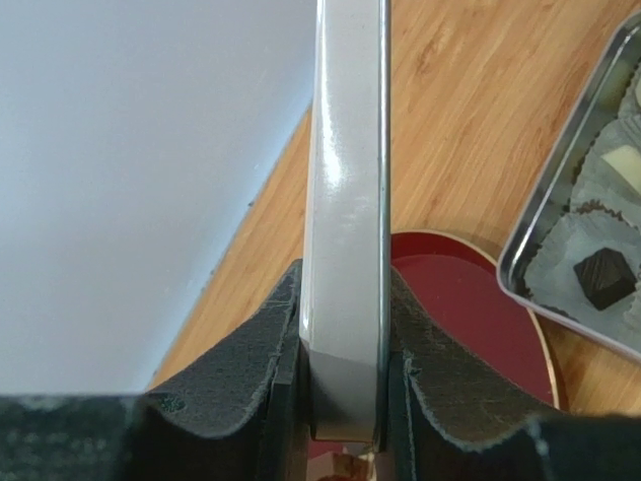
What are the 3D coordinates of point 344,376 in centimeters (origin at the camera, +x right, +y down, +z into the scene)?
(0.4, 2.0, 10.1)

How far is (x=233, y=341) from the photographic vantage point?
9.9cm

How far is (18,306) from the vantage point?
691 mm

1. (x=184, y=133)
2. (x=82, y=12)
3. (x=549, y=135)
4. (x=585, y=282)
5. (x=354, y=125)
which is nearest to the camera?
(x=354, y=125)

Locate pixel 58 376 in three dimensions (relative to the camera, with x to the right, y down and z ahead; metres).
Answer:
(-0.283, 0.147, 0.734)

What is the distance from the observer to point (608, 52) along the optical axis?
0.363 m

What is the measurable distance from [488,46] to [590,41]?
0.100 meters

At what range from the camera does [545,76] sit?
0.470 m

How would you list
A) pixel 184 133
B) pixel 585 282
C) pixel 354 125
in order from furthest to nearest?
pixel 184 133, pixel 585 282, pixel 354 125

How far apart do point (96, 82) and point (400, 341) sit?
61.6cm

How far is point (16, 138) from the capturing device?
0.634 m

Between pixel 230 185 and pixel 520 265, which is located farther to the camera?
pixel 230 185

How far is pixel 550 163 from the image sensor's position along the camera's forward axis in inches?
14.48

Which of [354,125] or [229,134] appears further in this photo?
[229,134]

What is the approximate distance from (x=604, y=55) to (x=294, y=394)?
13.65 inches

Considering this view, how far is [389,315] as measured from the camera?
0.105m

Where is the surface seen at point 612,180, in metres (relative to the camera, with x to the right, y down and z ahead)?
(0.162, -0.034, 0.358)

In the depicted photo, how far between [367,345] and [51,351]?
0.693m

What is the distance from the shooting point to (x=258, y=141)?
0.734m

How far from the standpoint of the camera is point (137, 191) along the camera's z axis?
0.699 metres

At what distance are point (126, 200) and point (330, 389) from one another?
2.083 ft

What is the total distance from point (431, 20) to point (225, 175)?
0.916 ft
